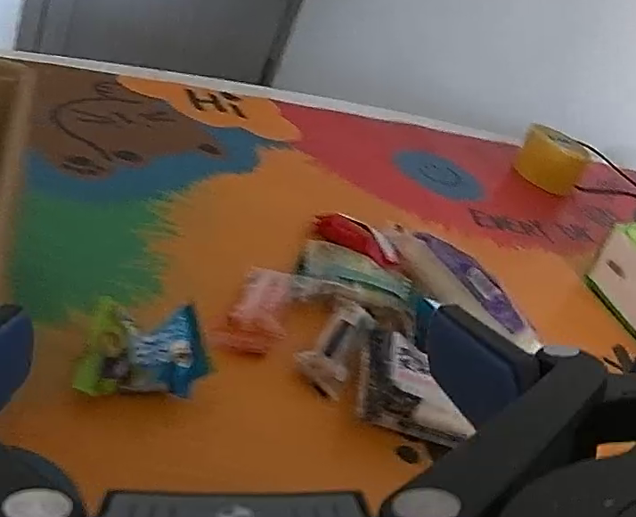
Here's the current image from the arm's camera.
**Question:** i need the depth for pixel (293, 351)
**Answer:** 34.6 centimeters

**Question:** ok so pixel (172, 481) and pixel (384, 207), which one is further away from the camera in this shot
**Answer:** pixel (384, 207)

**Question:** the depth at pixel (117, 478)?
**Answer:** 24.3 centimeters

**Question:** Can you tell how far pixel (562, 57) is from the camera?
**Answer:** 115.6 centimeters

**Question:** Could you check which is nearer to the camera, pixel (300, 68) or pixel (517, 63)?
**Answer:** pixel (517, 63)

